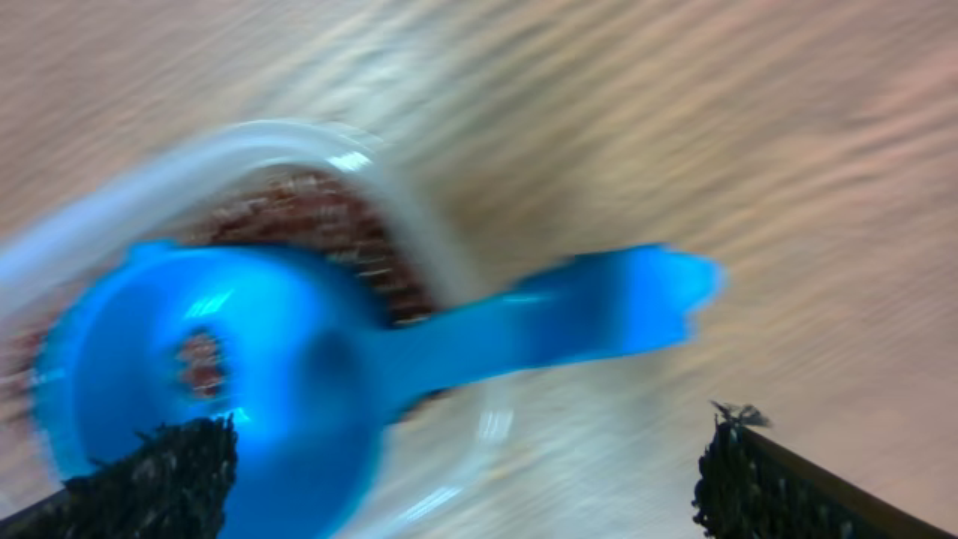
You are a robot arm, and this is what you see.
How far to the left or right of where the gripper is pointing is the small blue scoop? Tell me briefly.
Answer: 0.051 m to the left, roughly.
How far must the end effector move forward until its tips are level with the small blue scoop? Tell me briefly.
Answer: About 0.046 m.
